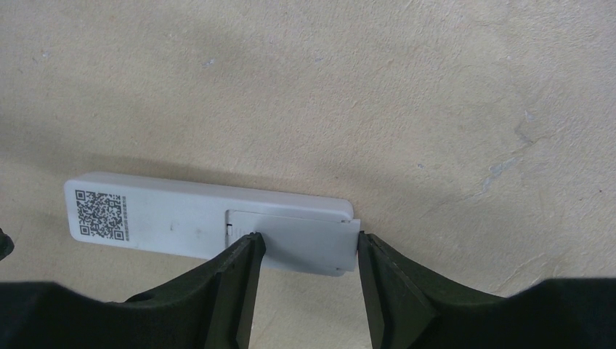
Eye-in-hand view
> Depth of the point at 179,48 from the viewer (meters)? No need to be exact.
The depth is 0.16 meters.
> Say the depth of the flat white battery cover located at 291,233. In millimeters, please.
Maybe 150 millimeters.
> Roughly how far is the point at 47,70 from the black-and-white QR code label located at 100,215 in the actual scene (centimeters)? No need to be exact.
Close to 8 centimeters.
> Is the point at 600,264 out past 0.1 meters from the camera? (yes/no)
yes
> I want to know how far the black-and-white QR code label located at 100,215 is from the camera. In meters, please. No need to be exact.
0.16 meters.
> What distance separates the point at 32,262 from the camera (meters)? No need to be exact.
I'd estimate 0.20 meters.
